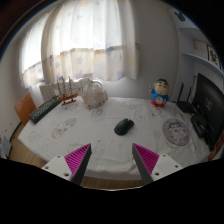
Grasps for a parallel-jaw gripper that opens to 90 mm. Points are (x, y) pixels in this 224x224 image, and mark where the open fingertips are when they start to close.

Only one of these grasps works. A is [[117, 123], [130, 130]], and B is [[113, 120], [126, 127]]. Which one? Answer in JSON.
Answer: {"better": "A", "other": "finger_hits_object"}

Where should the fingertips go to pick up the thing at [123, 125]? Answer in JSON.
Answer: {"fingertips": [[117, 123], [130, 130]]}

